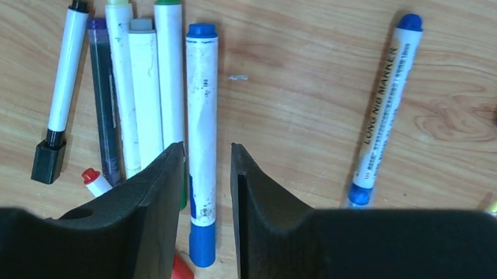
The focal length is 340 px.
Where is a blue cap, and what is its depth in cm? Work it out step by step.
Position in the image: (202, 245)
Edges: (189, 245), (214, 245)
Size in pixels = 214 - 189 = 25 px
Real size: about 1.5 cm
Distance from the camera = focal length * real size / size in pixels = 340 * 1.5 / 25 = 20.4 cm
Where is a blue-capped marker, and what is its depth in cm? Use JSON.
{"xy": [202, 102], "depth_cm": 17.0}
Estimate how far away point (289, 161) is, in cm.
19.4
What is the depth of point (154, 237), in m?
0.09
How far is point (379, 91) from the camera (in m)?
0.17
